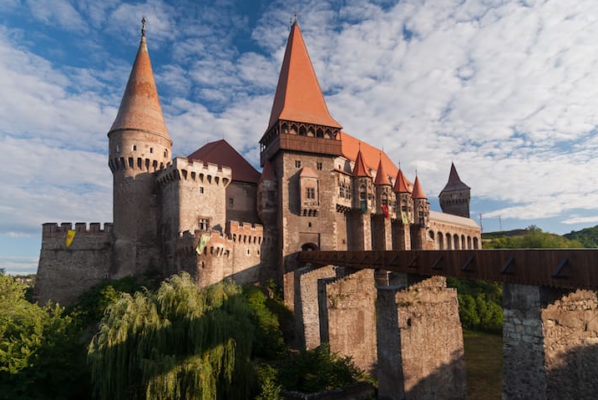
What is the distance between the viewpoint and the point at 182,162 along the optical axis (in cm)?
2701

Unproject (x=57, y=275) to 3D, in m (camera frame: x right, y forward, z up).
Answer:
(-16.63, 26.06, -5.23)

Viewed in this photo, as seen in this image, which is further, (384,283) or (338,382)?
(384,283)

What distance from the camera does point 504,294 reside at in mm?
10201

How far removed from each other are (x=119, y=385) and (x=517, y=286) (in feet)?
43.9

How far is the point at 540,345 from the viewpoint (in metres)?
8.86

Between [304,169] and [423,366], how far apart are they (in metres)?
20.7

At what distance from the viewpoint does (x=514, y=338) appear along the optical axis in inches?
374

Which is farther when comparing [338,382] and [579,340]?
[338,382]

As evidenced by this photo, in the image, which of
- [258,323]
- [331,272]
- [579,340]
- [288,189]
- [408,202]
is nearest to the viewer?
[579,340]

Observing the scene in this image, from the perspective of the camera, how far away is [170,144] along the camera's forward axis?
30.7 meters

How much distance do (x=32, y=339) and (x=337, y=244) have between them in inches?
903

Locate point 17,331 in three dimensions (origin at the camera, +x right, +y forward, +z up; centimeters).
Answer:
(-1256, 1698, -585)

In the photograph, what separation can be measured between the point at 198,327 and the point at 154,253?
607 inches

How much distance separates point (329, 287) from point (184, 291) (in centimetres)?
813

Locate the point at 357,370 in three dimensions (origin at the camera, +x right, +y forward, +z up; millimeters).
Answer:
(2831, 17793, -8271)

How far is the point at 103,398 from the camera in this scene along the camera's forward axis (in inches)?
517

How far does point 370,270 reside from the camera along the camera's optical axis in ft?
71.0

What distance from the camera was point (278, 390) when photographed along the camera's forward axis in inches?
563

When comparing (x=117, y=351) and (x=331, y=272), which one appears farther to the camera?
(x=331, y=272)

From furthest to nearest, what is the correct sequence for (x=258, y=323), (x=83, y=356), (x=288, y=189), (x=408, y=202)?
1. (x=408, y=202)
2. (x=288, y=189)
3. (x=258, y=323)
4. (x=83, y=356)

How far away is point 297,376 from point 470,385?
41.4 feet

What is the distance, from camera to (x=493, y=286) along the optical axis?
41651 millimetres
